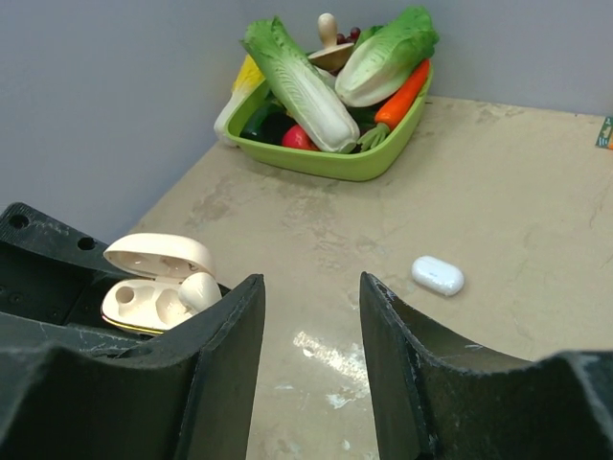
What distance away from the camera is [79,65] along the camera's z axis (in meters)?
0.620

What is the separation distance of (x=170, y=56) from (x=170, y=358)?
807 mm

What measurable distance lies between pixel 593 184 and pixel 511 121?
17.3 centimetres

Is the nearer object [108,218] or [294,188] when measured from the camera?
[294,188]

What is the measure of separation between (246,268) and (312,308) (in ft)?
0.459

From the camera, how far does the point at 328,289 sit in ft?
1.737

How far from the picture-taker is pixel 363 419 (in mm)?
416

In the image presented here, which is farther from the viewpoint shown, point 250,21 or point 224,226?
point 250,21

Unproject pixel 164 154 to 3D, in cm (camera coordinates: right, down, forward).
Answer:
(-31.4, -17.0, 78.7)

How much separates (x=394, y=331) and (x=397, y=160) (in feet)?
1.926

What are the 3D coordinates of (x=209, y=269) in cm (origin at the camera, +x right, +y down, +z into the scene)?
(-4.2, 1.4, 15.3)

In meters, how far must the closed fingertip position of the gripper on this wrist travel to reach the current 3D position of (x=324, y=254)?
0.420

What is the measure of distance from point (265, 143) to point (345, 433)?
0.495 metres

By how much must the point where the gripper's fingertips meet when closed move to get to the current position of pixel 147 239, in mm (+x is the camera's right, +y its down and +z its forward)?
(-69, -17, 9)

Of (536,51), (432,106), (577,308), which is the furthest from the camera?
(432,106)

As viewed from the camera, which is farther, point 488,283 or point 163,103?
point 163,103

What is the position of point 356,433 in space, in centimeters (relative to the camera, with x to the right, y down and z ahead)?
(4.7, 21.6, 40.9)

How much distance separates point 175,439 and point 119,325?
0.116 m

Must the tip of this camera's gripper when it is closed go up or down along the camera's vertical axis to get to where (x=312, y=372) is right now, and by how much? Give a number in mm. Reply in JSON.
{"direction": "down", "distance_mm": 151}

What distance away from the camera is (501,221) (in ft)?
1.675

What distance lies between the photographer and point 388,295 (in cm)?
11.4

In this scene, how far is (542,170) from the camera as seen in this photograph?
540 mm

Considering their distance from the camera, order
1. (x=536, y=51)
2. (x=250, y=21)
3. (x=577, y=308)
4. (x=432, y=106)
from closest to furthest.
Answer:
(x=577, y=308)
(x=536, y=51)
(x=432, y=106)
(x=250, y=21)

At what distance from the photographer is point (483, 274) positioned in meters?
0.473

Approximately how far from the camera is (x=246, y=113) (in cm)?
75.7

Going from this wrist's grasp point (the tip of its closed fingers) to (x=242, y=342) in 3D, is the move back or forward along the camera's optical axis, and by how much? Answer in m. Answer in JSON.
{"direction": "back", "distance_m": 0.045}

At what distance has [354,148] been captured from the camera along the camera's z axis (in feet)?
1.963
